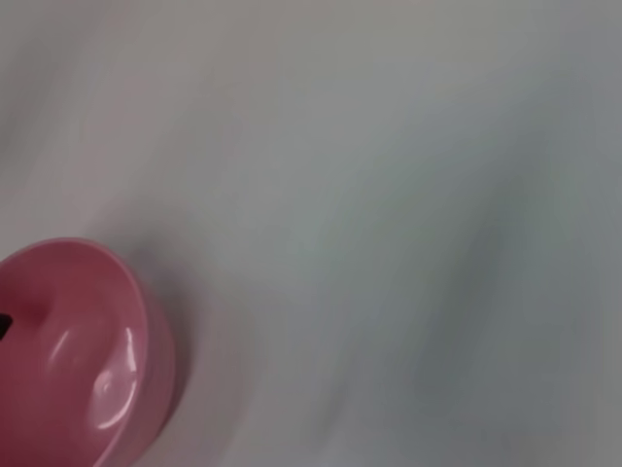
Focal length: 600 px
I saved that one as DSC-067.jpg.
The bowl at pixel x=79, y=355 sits 322 millimetres from the camera.
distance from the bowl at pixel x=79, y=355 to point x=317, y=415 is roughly 130 millimetres
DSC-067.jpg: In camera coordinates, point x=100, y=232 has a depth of 366 millimetres.
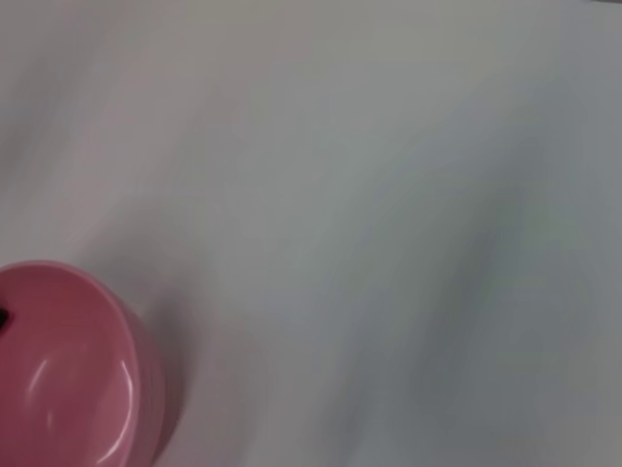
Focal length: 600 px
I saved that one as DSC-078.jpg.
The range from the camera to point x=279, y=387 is 309 millimetres.
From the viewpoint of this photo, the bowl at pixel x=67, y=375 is 300 millimetres away.
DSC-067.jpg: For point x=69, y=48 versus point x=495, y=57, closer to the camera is point x=495, y=57.
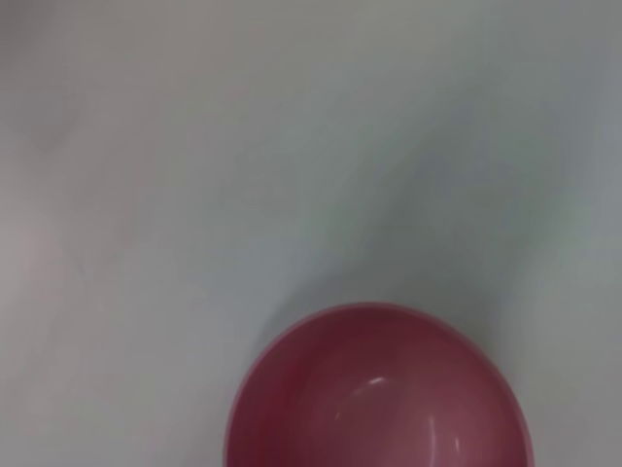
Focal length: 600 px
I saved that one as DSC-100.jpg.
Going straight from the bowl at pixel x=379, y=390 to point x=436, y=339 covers 44 millimetres.
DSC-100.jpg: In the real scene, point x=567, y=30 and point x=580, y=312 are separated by 166 millimetres, point to point.
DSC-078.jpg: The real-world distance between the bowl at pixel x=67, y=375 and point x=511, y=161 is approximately 248 millimetres.
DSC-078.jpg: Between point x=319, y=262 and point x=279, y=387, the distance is 68 millimetres.
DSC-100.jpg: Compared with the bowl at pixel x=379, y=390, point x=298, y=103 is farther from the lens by 59 millimetres.
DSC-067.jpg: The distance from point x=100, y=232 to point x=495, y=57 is 248 millimetres.
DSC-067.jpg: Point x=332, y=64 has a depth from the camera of 359 millimetres.
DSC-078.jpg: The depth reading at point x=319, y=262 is 324 millimetres.
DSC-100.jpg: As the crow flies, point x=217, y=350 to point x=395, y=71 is 208 millimetres.
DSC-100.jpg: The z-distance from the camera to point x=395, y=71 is 385 millimetres.
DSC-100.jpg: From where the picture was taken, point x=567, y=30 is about 362 millimetres away.
